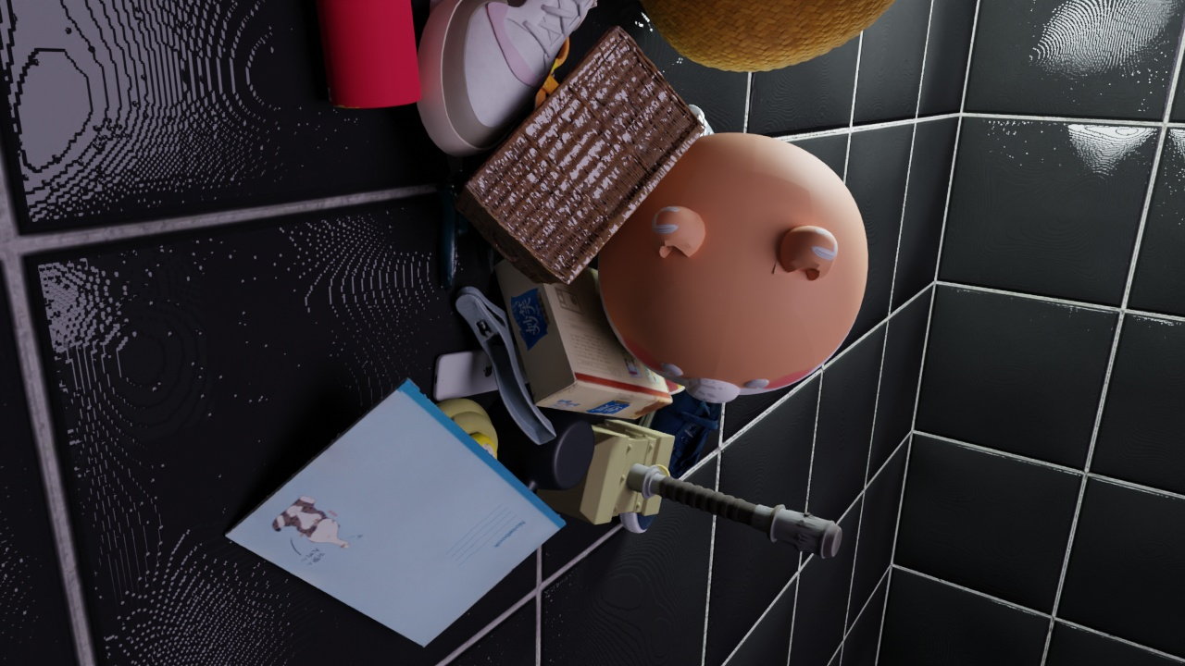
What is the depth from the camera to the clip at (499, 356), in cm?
85.8
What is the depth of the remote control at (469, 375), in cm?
85.6
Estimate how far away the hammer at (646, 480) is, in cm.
96.1
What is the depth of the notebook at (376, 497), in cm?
72.5
